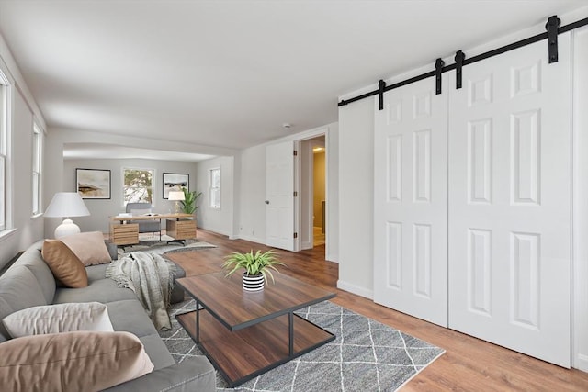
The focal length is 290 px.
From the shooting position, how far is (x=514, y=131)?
209 centimetres

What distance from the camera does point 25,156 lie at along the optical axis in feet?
9.71

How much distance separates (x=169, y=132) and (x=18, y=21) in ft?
11.2

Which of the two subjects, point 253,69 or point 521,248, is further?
point 253,69

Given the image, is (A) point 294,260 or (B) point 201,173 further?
(B) point 201,173

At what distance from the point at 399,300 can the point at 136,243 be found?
5.09 meters

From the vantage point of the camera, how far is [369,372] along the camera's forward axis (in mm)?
1816

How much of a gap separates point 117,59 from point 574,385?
397 cm

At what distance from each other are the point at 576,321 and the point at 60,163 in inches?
257

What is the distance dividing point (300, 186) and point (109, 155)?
5.82 meters

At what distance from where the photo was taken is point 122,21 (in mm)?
1956

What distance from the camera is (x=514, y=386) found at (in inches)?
67.0

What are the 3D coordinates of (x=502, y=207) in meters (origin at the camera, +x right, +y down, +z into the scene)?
(1.53, 0.09, 2.15)

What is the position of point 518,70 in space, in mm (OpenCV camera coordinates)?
(1598, -895, 2080)

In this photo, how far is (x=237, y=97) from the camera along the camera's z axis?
3.51 metres

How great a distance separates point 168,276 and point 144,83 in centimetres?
199

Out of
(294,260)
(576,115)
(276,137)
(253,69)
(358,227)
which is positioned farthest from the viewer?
(276,137)

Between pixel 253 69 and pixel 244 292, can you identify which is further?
pixel 253 69

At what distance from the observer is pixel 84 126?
4812mm

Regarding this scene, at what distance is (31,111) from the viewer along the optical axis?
11.0 ft

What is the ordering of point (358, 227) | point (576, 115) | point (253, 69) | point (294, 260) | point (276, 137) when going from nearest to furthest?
point (576, 115)
point (253, 69)
point (358, 227)
point (294, 260)
point (276, 137)

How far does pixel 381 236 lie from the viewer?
2941 mm

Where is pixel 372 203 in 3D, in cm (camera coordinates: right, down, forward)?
(84, 8, 312)
